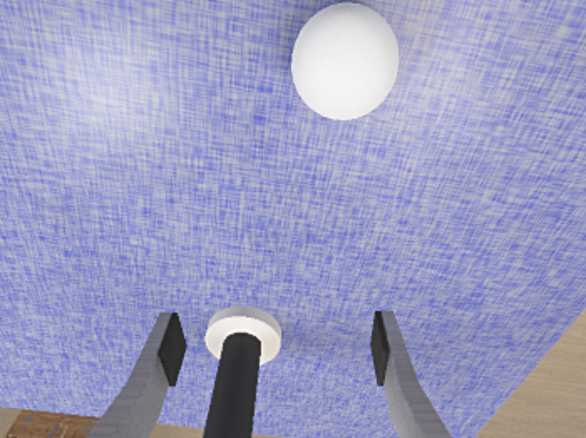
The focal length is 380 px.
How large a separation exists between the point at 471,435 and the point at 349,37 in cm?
61.8

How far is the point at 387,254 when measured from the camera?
0.398 metres

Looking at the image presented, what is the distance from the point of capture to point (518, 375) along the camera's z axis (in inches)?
19.67

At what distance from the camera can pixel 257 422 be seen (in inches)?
22.69

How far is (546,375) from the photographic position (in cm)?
166.4

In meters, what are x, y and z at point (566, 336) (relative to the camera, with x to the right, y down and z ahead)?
(1.107, 0.480, 1.529)

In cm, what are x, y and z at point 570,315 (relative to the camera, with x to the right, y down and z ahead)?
(32.0, 11.2, 43.8)

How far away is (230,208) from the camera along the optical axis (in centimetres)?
37.3

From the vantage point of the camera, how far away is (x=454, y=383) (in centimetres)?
51.3

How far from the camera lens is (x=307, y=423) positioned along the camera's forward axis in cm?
57.5

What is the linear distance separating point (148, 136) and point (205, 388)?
1.209ft

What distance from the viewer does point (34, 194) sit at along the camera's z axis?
0.370 m

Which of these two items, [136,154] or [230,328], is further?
[230,328]

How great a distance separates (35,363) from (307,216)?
1.424 ft

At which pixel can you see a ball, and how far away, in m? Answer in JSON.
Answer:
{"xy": [345, 61], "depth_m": 0.234}

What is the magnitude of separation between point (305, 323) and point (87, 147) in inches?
11.58
